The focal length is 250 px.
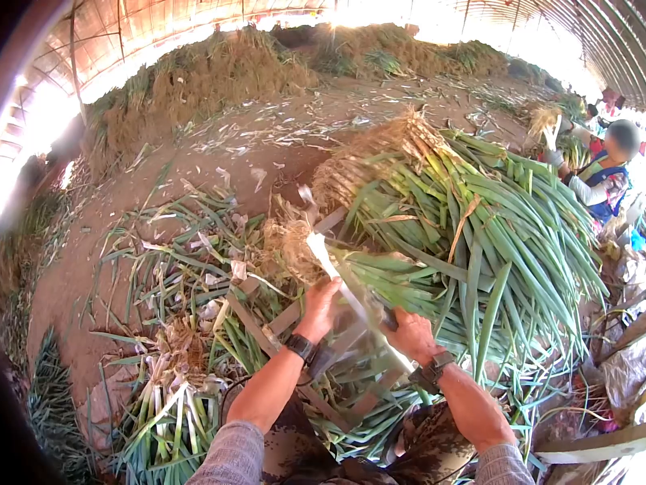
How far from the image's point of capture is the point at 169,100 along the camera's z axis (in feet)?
6.097

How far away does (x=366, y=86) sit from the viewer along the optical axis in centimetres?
291.1

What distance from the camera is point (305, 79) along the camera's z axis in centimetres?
264.7

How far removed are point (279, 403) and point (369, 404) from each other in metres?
0.286

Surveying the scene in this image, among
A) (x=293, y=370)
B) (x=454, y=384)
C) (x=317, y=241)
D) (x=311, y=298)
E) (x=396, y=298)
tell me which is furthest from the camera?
(x=396, y=298)

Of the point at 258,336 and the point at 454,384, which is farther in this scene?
the point at 258,336

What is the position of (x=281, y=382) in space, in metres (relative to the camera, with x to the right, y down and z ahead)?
(-0.083, 0.251, 0.397)

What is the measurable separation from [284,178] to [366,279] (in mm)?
1066

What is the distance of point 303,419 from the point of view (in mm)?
446

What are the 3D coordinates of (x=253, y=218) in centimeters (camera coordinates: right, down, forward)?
(-40.0, -13.3, 137.0)

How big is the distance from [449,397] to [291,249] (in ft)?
1.586

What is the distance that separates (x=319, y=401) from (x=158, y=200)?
5.566ft

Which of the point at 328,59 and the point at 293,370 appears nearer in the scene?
the point at 293,370

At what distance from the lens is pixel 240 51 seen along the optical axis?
2.055 m

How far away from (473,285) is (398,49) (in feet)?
15.347

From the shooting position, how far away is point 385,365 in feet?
1.907

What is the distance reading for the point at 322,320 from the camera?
1.590ft

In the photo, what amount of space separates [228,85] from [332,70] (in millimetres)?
1820

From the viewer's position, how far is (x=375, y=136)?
96.2cm

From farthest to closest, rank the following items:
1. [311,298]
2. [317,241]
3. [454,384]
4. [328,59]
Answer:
[328,59]
[317,241]
[311,298]
[454,384]

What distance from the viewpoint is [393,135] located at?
0.848 metres

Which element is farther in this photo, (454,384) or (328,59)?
(328,59)

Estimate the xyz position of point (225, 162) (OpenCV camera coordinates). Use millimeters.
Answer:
(-747, -585, 1693)
